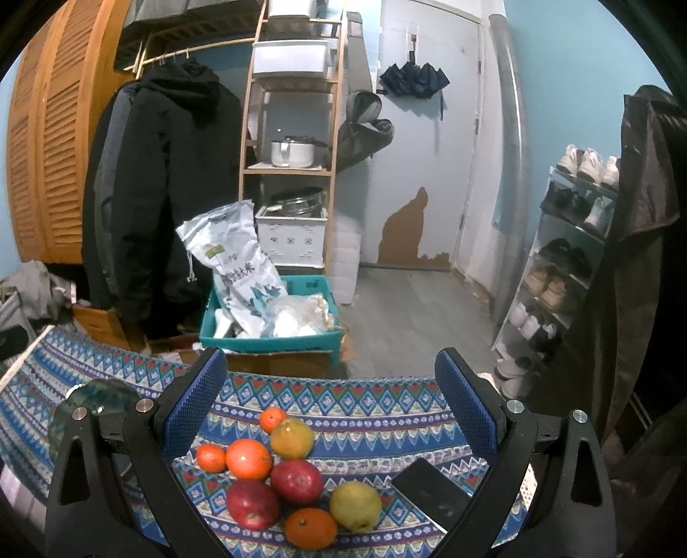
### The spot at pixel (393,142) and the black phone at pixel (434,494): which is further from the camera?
the spot at pixel (393,142)

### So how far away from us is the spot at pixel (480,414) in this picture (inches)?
2.6 inches

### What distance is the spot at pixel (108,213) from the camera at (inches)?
20.0 inches

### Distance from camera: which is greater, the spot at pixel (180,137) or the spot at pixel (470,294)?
the spot at pixel (470,294)

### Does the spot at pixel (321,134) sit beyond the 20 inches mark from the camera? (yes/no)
yes

